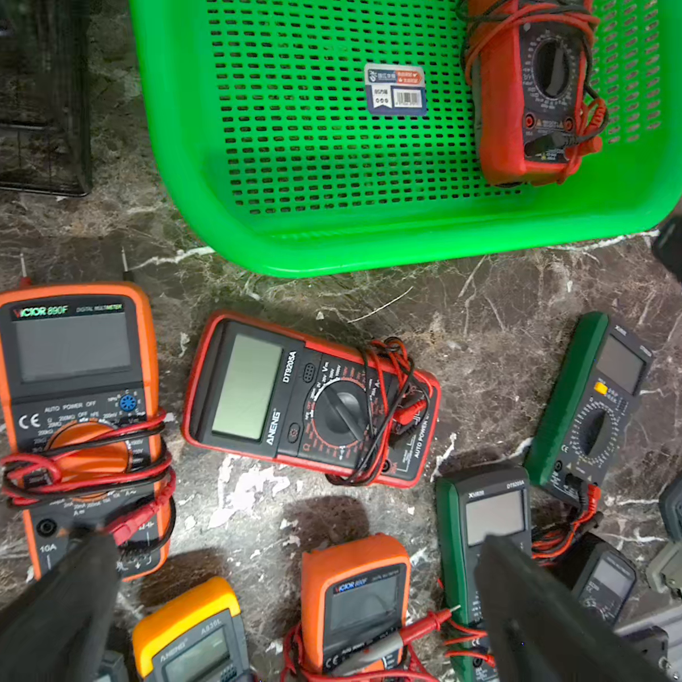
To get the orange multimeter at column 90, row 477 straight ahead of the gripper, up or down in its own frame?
down
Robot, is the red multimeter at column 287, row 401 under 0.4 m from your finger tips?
yes
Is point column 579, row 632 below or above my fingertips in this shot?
below
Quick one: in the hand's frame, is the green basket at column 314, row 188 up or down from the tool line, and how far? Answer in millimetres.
54 mm up
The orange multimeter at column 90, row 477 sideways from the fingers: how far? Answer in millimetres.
114 mm to the left
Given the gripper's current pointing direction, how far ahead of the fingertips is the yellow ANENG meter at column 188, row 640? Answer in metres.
about 0.074 m
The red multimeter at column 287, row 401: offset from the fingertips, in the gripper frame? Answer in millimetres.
6 mm to the left; 63 mm down; 150 mm forward
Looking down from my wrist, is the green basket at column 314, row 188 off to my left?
no
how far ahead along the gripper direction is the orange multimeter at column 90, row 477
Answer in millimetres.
about 94 mm
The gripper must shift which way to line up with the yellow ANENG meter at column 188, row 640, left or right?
left
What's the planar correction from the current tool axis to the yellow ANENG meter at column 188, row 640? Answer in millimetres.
69 mm to the left; 183 mm down
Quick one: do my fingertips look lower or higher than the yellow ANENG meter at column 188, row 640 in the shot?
higher
